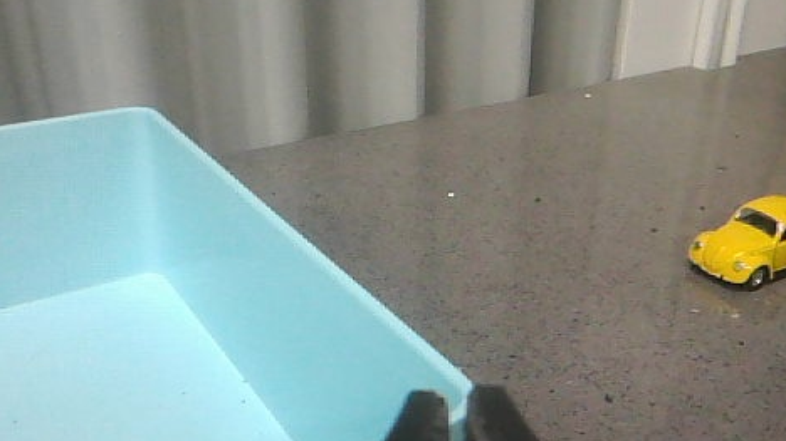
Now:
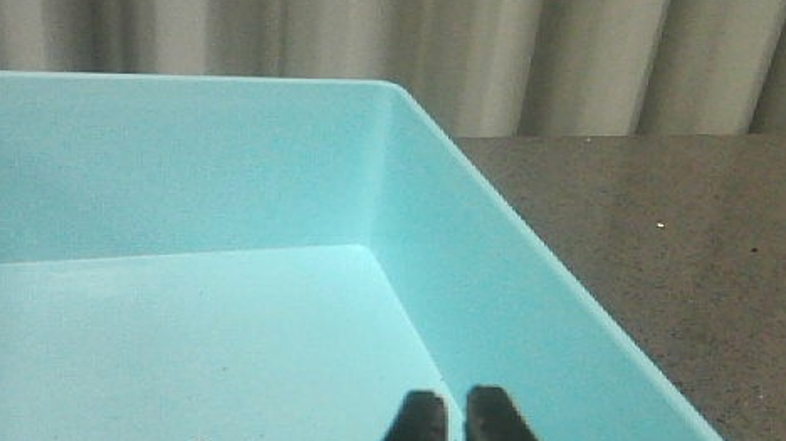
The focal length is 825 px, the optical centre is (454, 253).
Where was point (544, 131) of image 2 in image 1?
[337, 128]
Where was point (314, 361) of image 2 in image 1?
[111, 392]
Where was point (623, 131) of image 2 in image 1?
[412, 115]
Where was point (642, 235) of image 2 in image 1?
[434, 207]
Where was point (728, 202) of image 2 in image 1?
[512, 161]
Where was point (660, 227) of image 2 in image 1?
[451, 196]
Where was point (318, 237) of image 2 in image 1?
[103, 273]
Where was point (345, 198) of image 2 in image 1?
[122, 229]
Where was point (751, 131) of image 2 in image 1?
[530, 94]
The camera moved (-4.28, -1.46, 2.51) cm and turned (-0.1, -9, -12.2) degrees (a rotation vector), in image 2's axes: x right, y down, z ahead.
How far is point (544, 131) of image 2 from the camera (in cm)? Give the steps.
Same point in image 1: (337, 128)
Lens distortion: small
Corrected for the turn = (337, 128) rotated by (0.1, 9, 12.2) degrees = (495, 119)
Shift in x = 495 - 544 = -49 px
Pixels from centre = 495 - 454 = 41 px
Depth = (focal length * move right - pixels from centre * move ahead) / shift = (825 * (-4.28) - 41 * 2.51) / (-49) = (-3531 - 102.91) / (-49) = -3633.91 / (-49) = 74.2 cm
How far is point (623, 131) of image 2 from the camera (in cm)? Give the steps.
Same point in image 1: (412, 115)
Lens distortion: small
Corrected for the turn = (412, 115) rotated by (0.1, 9, 12.2) degrees = (572, 121)
Shift in x = 572 - 623 = -51 px
Pixels from centre = 572 - 454 = 118 px
Depth = (focal length * move right - pixels from centre * move ahead) / shift = (825 * (-4.28) - 118 * 2.51) / (-51) = (-3531 - 296.18) / (-51) = -3827.18 / (-51) = 75.0 cm
